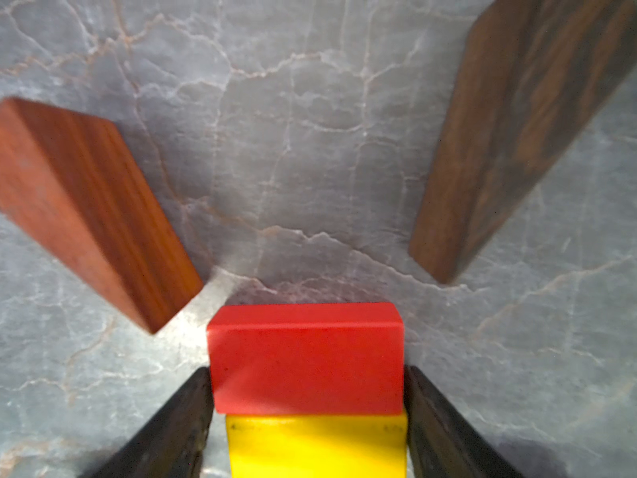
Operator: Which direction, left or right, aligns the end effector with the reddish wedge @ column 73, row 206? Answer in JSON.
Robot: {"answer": "left"}
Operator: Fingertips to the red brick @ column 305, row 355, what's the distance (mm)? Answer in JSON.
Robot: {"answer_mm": 22}
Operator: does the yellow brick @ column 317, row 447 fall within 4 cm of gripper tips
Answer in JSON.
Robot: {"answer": true}
